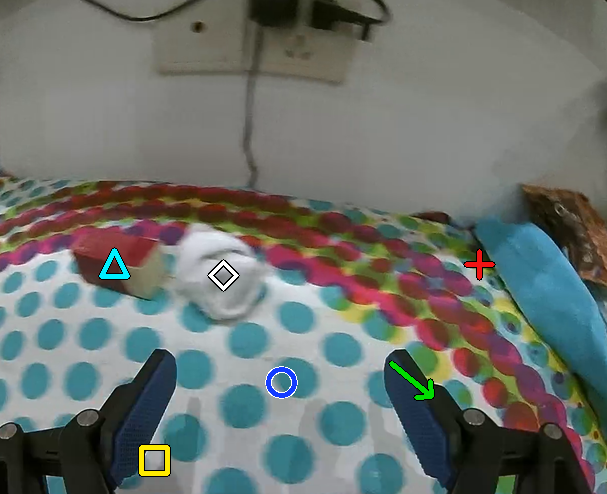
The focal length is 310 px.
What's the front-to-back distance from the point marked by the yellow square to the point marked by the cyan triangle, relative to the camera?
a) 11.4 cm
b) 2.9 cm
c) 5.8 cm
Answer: c
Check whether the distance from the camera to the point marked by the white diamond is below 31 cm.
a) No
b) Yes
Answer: b
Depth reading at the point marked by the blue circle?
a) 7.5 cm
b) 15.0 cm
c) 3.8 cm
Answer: b
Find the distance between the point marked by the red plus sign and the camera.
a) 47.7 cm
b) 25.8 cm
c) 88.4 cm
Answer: b
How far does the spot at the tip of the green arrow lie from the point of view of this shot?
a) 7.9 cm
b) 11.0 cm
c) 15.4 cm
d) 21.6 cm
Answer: a
